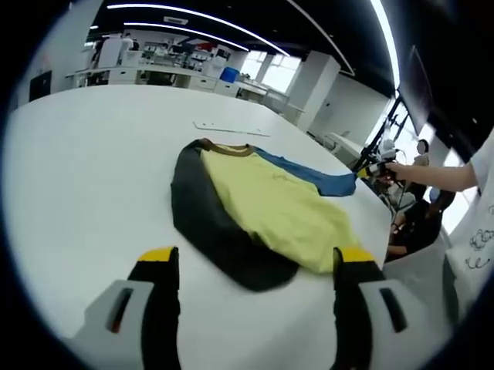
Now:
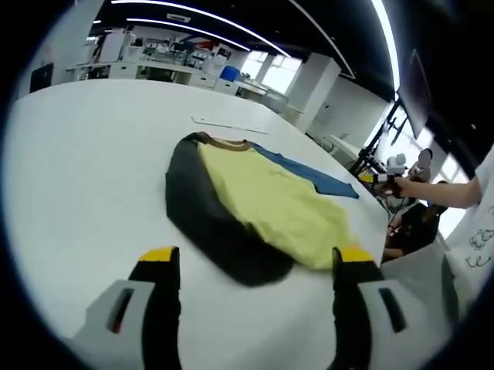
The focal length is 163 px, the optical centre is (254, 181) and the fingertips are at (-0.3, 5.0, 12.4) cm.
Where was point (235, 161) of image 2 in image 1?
[238, 167]
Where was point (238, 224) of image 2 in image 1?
[244, 234]
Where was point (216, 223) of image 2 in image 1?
[222, 233]
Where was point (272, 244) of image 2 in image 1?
[277, 251]
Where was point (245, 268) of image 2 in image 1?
[250, 274]
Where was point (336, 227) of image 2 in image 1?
[340, 230]
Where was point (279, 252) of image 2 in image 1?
[283, 258]
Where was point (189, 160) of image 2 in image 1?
[193, 169]
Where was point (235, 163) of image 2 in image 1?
[239, 170]
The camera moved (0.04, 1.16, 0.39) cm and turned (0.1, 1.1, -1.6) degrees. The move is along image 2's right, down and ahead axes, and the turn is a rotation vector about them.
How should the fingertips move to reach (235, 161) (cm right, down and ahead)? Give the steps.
Same point in image 1: (238, 167)
Lens distortion: small
Corrected for the turn = (238, 167) rotated by (-0.1, -1.1, 1.6) degrees = (235, 167)
Disparity in y = 167 - 161 = 6 px, too small to triangulate
Estimated depth: about 33.0 cm
Right of the camera: about -4.0 cm
Down from the camera: about -4.1 cm
From the fingertips = (right, down, depth) - fingertips = (-4.0, -4.1, 33.0) - (-0.3, 5.0, 12.4) = (-3.7, -9.1, 20.6) cm
Between the fingers? no
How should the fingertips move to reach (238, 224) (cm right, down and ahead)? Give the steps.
Same point in image 1: (244, 234)
Lens distortion: small
Corrected for the turn = (244, 234) rotated by (-0.1, -1.1, 1.6) degrees = (239, 234)
Disparity in y = 234 - 224 = 10 px
Pixels from centre = 234 - 181 = 53 px
Depth = (focal length * move down - pixels from centre * move ahead) / disparity = (163 * 1.16 - 53 * 0.39) / 10 = (189.08 - 20.67) / 10 = 168.41 / 10 = 16.8 cm
Right of the camera: about -1.7 cm
Down from the camera: about 4.6 cm
From the fingertips = (right, down, depth) - fingertips = (-1.7, 4.6, 16.8) - (-0.3, 5.0, 12.4) = (-1.4, -0.4, 4.4) cm
Between the fingers? no
